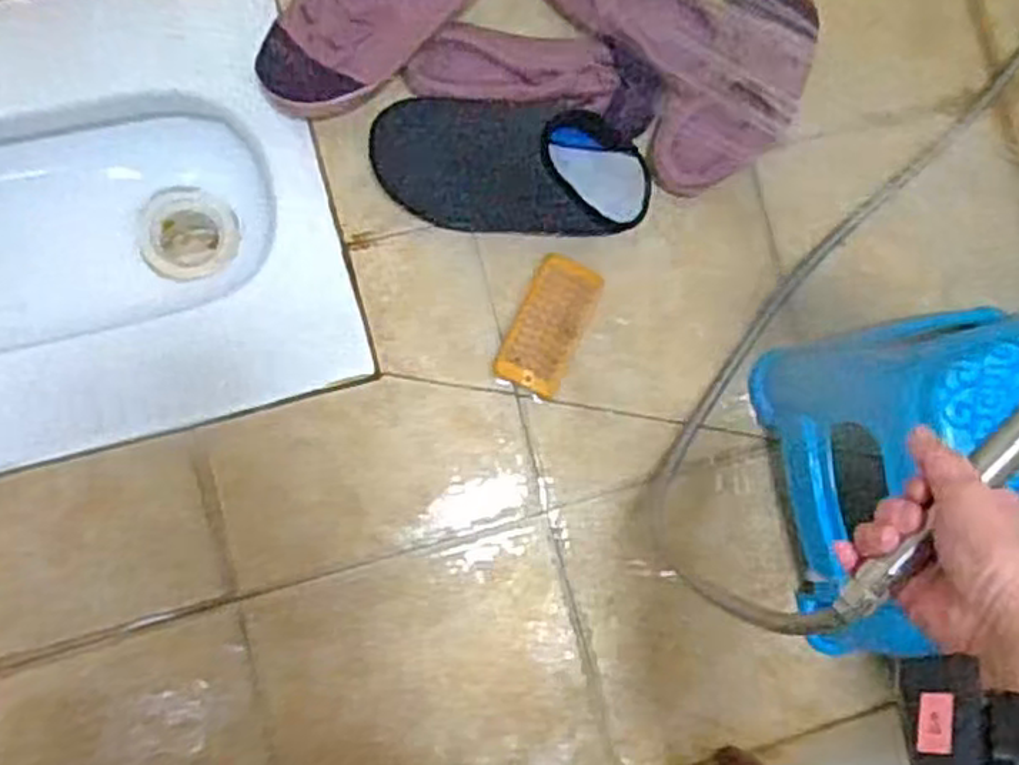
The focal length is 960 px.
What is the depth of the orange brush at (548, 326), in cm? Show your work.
Opposite edges: (578, 262), (519, 387)
Physical size parallel to the image plane ≈ 13.3 cm
Size in the image = sqrt((578 - 519)^2 + (387 - 262)^2) = 138 px
Depth = focal length * physical size / size in the image = 960 * 13.3 / 138 = 92.5 cm
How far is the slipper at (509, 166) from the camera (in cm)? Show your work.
Opposite edges: (369, 161), (650, 173)
Physical size parallel to the image plane ≈ 26.7 cm
Size in the image = sqrt((650 - 369)^2 + (173 - 161)^2) = 281 px
Depth = focal length * physical size / size in the image = 960 * 26.7 / 281 = 91.2 cm
